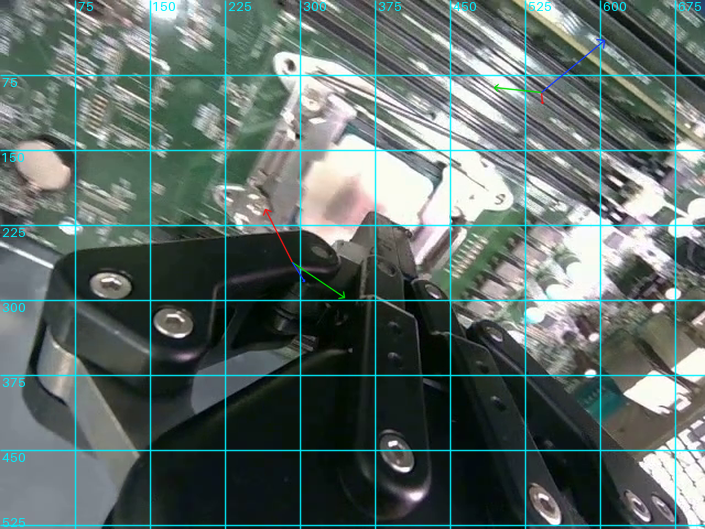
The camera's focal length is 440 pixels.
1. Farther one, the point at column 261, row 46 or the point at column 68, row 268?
the point at column 261, row 46
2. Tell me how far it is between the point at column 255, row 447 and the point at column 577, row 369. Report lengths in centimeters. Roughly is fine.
about 20 cm
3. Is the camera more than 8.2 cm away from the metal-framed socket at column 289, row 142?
yes
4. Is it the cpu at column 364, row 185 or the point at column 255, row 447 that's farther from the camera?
the cpu at column 364, row 185
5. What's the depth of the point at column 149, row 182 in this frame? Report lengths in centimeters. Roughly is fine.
about 18 cm
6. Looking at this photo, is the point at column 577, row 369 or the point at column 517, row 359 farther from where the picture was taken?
the point at column 577, row 369
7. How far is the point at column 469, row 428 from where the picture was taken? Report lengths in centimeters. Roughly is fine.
about 8 cm
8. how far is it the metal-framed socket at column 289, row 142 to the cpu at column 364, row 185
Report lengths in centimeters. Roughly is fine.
about 3 cm
